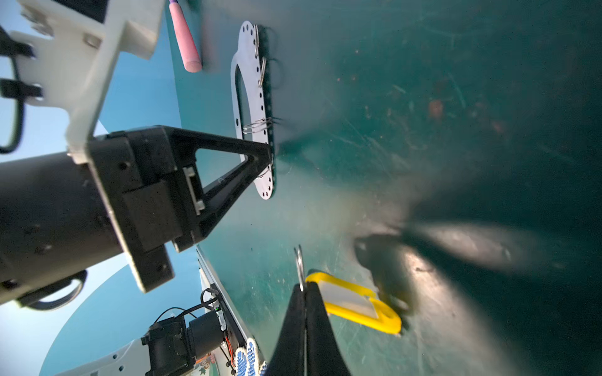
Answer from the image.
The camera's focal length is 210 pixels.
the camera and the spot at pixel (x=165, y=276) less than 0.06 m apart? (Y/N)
N

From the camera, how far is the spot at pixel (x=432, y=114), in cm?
roughly 8.1 cm

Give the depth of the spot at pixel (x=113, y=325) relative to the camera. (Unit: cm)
roughly 58.4 cm

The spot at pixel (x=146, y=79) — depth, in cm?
roughly 57.0 cm

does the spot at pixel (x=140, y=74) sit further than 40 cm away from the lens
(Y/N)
Y

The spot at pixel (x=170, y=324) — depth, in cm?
roughly 38.9 cm

